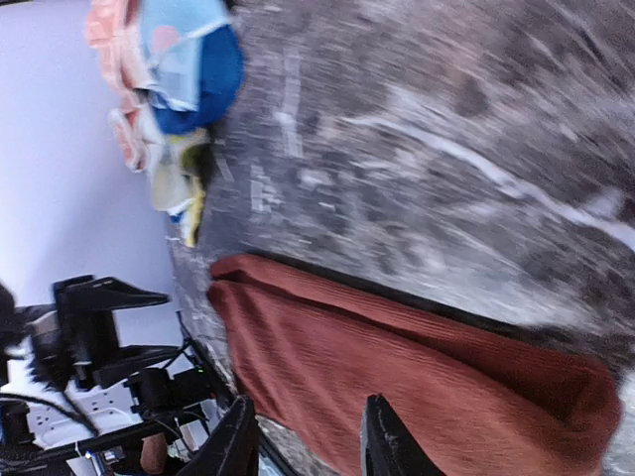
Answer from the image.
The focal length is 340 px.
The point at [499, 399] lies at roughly 12.4 centimetres from the camera.
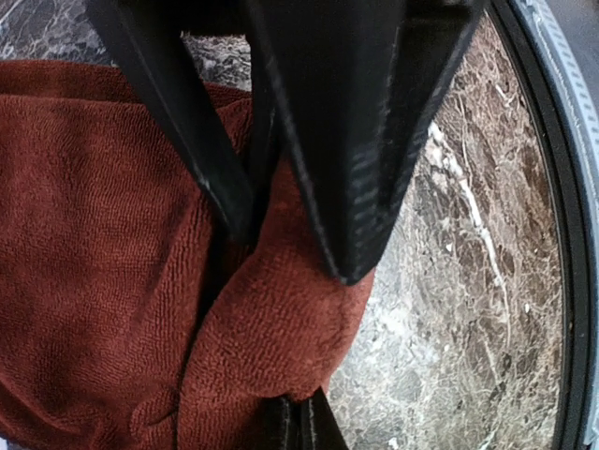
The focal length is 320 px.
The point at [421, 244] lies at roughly 13.4 centimetres from the camera.
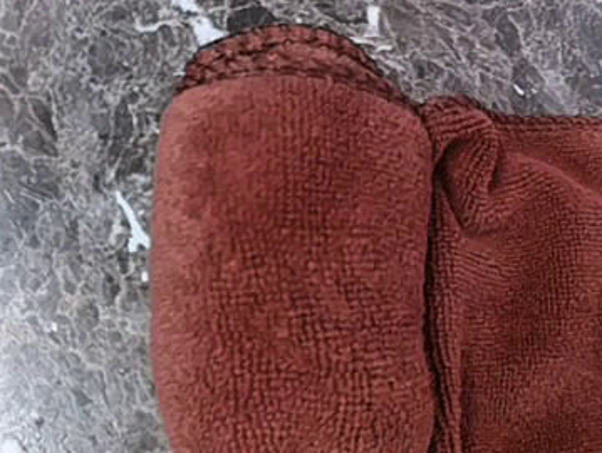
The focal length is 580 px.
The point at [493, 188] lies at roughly 12.8 centimetres from the camera.
